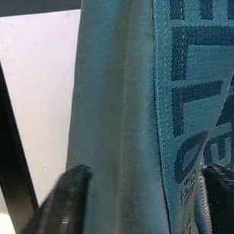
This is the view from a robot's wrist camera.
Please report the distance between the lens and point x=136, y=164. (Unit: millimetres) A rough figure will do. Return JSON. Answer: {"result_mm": 92}
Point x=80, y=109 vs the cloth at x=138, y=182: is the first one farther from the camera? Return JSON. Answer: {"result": true}
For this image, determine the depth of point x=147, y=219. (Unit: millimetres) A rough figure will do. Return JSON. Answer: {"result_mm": 94}
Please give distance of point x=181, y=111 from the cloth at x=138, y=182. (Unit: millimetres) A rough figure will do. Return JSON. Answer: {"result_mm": 25}
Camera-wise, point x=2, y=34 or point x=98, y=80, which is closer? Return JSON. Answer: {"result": "point x=98, y=80"}
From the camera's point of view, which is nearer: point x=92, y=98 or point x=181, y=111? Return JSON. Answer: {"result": "point x=181, y=111"}
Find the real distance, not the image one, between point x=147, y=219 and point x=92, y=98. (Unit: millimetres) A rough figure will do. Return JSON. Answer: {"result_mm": 50}
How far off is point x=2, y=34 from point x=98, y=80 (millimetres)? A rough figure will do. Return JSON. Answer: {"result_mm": 959}
